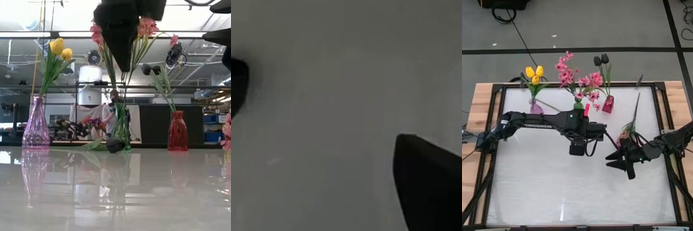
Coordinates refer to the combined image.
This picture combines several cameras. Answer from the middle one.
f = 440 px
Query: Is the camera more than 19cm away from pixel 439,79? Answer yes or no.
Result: yes
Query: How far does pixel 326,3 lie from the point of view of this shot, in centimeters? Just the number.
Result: 25.3
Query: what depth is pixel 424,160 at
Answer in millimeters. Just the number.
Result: 97
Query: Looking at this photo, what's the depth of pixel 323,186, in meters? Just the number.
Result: 0.291
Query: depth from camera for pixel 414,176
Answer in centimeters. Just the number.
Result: 10.1
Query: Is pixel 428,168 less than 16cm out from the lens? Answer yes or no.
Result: yes
